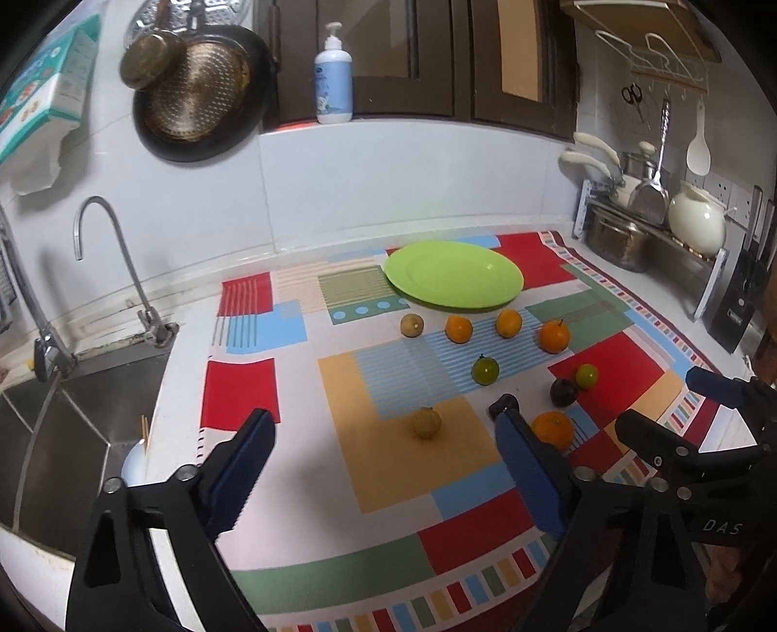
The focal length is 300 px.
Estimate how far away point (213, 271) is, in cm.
44.1
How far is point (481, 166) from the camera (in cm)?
49.4
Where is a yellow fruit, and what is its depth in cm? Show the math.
Location: (426, 423)
Opposite edges: (410, 423), (442, 423)
Apparent size = 442 - 410 = 32 px
Actual size ~ 2.7 cm
Depth = focal length * actual size / apparent size = 300 * 2.7 / 32 = 25.3 cm
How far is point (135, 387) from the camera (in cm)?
31.9
